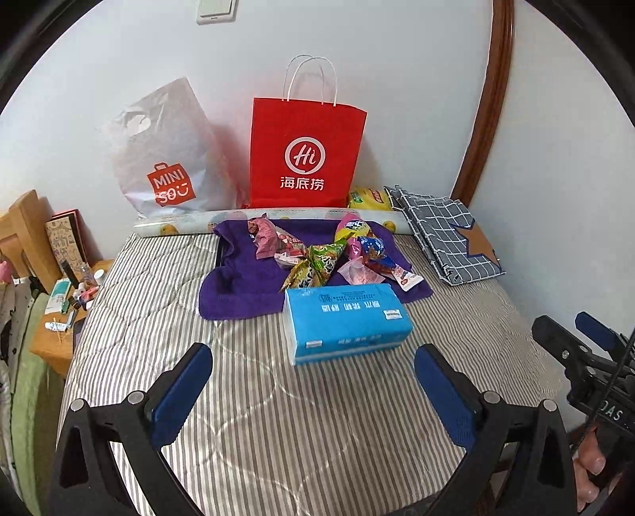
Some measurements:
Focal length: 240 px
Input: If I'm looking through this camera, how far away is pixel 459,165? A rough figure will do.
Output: It's roughly 0.67 meters from the lens.
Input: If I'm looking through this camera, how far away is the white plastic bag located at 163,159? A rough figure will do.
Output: It's roughly 0.36 meters from the lens.
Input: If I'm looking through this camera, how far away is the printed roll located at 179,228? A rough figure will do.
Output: It's roughly 0.44 meters from the lens.
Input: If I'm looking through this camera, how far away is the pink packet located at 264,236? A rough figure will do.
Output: It's roughly 0.41 meters from the lens.
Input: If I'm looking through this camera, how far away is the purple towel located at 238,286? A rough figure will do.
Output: It's roughly 0.38 meters from the lens.
